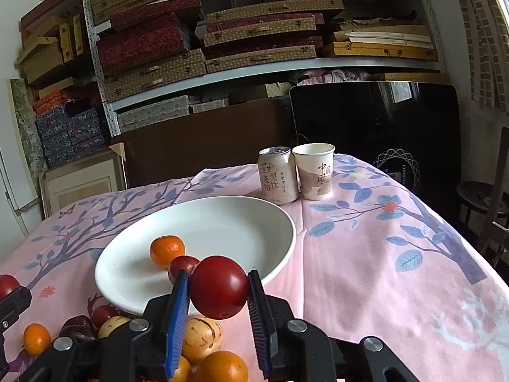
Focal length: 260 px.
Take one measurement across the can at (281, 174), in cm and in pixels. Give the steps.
Actual size ≈ 6.1 cm
Endpoints: (260, 178), (296, 172)
Size in pixels = √((296 − 260)² + (178 − 172)²) = 36 px
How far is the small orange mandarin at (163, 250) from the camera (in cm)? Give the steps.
Actual size ≈ 4.3 cm
Endpoints: (152, 259), (180, 238)
Size in pixels = √((180 − 152)² + (259 − 238)²) = 35 px
Depth = focal length × actual size ÷ size in pixels = 260 × 4.3 ÷ 35 = 31.9 cm
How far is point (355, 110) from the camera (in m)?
0.950
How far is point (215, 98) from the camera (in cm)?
132.1
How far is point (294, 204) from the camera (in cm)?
41.7
